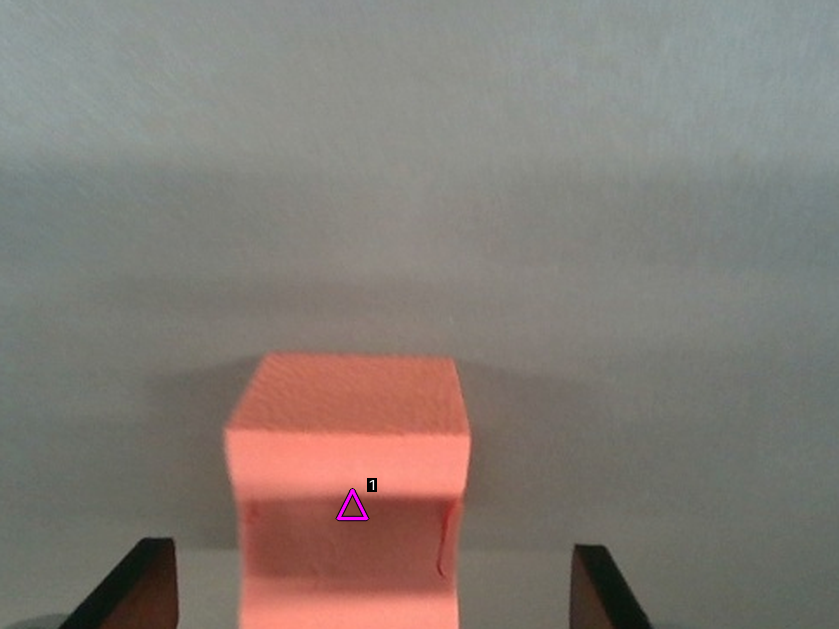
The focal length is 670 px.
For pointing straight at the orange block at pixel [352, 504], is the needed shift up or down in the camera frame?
up
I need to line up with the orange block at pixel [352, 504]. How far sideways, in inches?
left 0.2
